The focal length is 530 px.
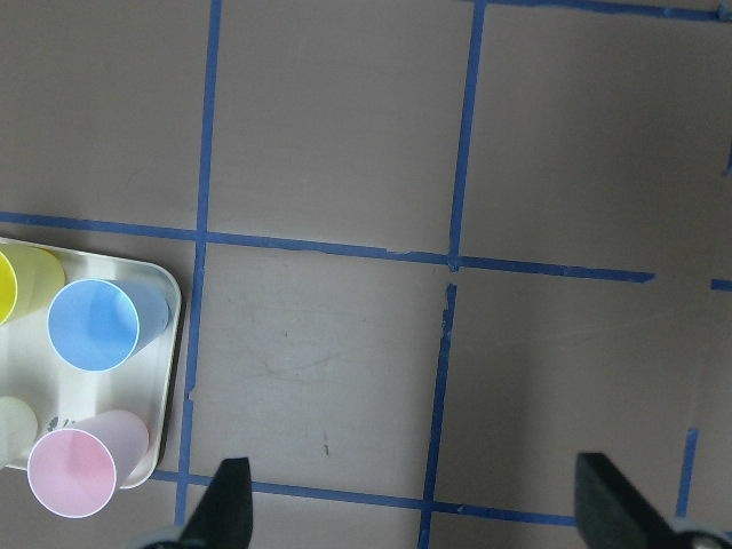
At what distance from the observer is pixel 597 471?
0.434 ft

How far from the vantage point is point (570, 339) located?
49.9cm

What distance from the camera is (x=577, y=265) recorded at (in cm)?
49.3

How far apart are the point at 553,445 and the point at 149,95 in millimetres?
505

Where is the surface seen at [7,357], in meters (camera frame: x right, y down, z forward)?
(-0.354, 0.079, 0.517)

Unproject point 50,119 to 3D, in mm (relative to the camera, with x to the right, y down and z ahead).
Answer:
(-302, -149, 502)

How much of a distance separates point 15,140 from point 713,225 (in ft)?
2.164

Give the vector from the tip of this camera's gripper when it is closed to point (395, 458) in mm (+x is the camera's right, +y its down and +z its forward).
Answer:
(13, 118, 353)

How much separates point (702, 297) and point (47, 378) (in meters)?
0.630

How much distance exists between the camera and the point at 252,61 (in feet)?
1.610

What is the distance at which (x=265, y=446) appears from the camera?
51.8 centimetres

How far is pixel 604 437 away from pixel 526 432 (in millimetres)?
74

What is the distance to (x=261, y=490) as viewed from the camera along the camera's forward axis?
0.521 meters

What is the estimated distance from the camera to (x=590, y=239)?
1.611 feet

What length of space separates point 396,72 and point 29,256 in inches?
14.36

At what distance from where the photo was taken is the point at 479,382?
0.505m

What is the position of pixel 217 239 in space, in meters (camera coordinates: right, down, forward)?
(-0.144, -0.035, 0.505)

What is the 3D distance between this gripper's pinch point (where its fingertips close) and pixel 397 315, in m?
0.344

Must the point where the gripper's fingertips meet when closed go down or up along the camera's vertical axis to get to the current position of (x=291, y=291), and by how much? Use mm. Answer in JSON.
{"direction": "up", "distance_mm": 44}

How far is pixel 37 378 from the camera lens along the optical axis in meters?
0.518

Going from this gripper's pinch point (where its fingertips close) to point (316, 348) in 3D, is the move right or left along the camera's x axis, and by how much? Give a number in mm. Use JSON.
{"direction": "left", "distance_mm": 63}

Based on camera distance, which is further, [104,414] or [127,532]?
[127,532]

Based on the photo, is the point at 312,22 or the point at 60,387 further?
the point at 60,387

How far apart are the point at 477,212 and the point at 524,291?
0.282ft
